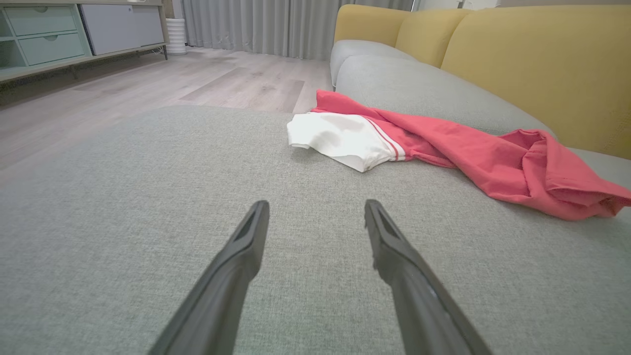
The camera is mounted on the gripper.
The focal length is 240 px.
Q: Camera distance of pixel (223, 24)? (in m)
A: 3.173m
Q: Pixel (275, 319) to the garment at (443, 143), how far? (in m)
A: 0.253m
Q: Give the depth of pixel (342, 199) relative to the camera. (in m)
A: 0.224m
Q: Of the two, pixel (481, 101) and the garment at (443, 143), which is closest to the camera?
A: the garment at (443, 143)
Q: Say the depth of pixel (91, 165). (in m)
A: 0.245m
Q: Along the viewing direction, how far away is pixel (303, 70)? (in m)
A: 2.666m
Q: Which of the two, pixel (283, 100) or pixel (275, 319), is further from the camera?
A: pixel (283, 100)
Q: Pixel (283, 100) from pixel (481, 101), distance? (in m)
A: 1.289m
